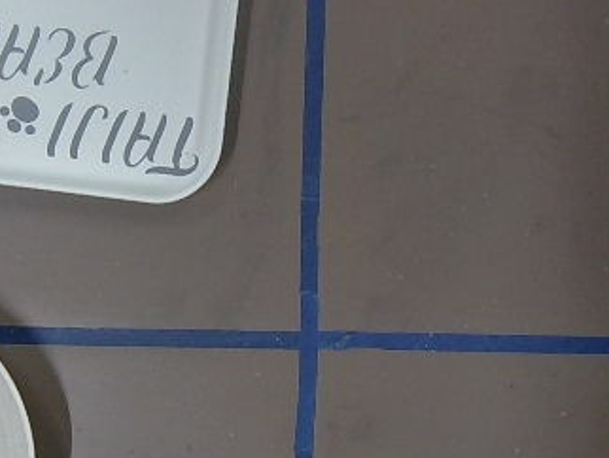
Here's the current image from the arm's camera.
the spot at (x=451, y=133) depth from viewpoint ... 486 millimeters
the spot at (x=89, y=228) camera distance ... 474 millimeters
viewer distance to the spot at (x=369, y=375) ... 483 millimeters
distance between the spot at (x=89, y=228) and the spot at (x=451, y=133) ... 202 millimeters
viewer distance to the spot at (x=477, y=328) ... 487 millimeters
